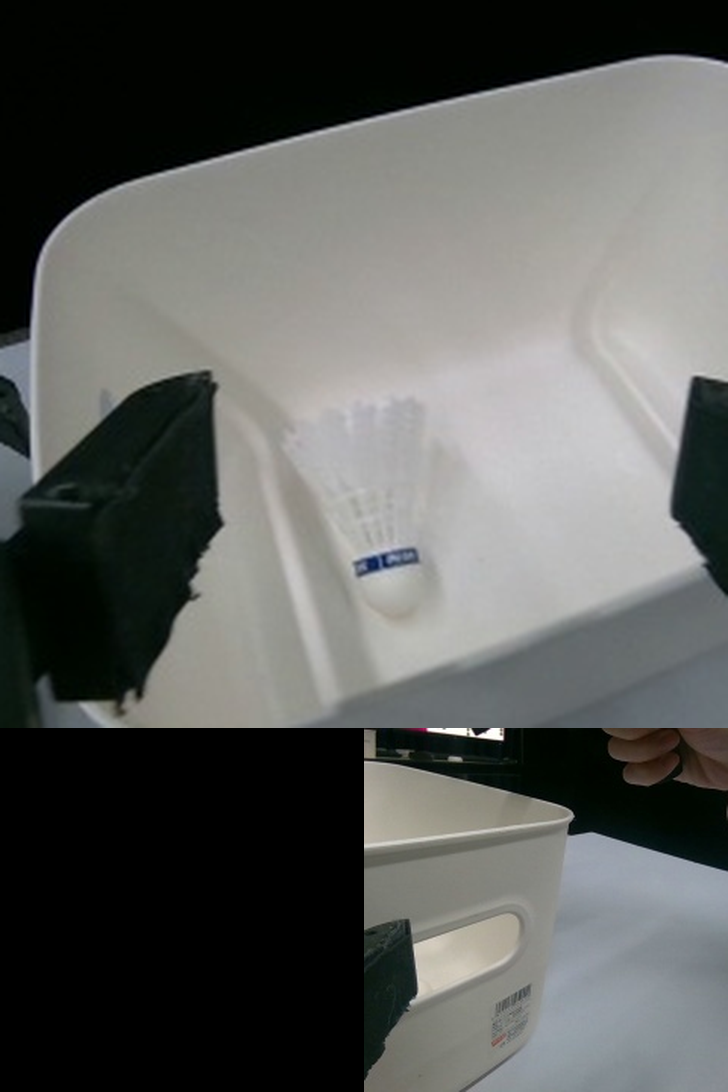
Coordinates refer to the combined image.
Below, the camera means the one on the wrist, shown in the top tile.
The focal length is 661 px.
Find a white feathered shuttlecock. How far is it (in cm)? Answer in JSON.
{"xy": [377, 496], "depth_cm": 28.9}
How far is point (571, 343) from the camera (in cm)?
34.7
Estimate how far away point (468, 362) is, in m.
0.338
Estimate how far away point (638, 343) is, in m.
0.332
